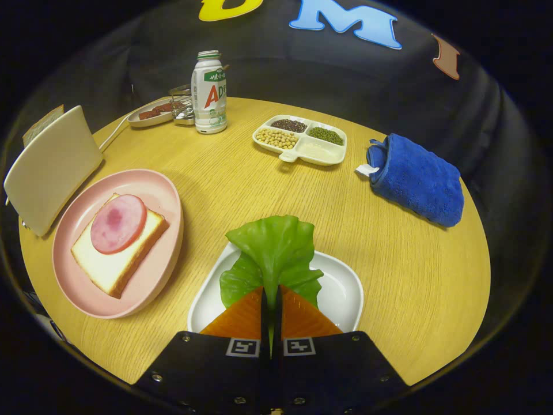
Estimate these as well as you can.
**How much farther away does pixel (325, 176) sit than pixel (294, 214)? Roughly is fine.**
6 cm farther.

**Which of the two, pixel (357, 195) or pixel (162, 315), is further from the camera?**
Pixel (357, 195).

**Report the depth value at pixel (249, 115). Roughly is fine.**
It's 43 cm away.

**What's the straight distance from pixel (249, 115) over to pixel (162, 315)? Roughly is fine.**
They're about 50 cm apart.

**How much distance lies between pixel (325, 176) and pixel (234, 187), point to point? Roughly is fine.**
Looks like 15 cm.

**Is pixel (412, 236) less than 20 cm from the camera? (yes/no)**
no

